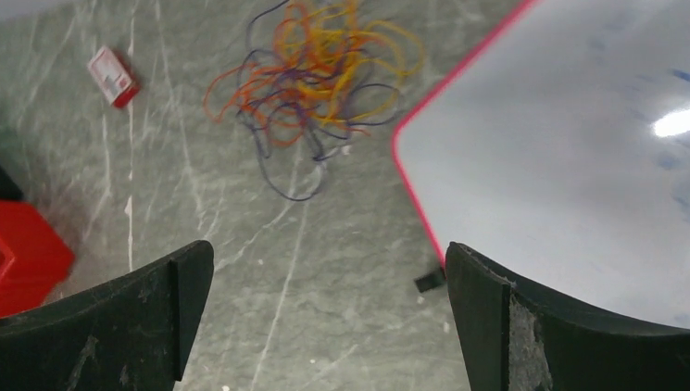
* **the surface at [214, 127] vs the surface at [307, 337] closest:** the surface at [307, 337]
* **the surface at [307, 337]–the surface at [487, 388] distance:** 298 mm
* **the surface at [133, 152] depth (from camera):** 465 mm
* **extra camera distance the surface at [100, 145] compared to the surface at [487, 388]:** 374 mm
